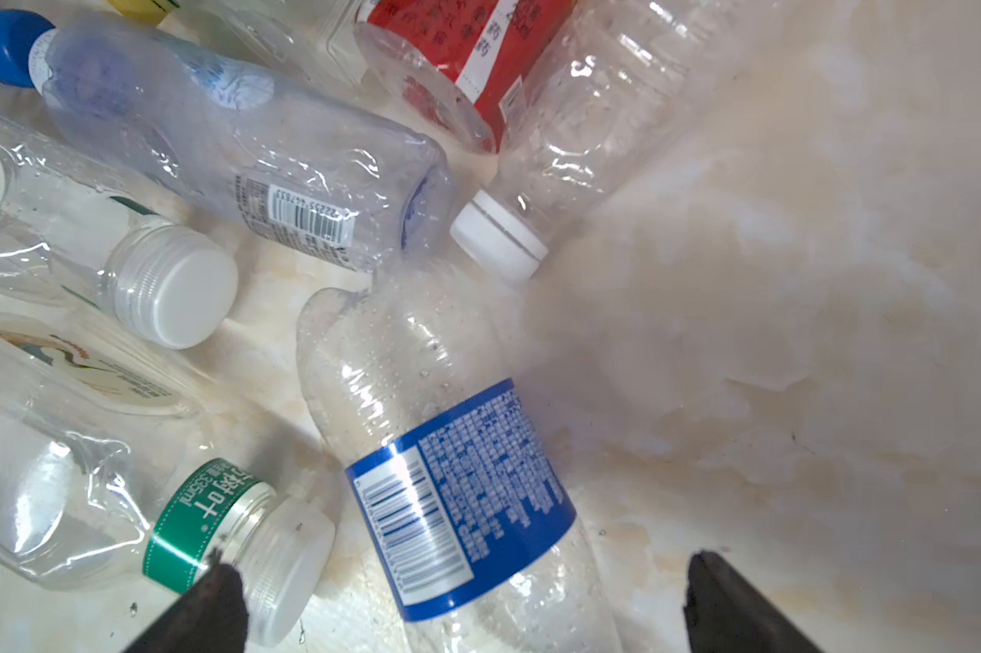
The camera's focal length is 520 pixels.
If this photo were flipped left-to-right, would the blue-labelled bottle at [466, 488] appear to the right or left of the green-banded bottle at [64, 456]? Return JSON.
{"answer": "left"}
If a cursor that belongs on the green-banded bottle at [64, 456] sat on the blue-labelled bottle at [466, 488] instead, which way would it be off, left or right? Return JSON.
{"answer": "right"}
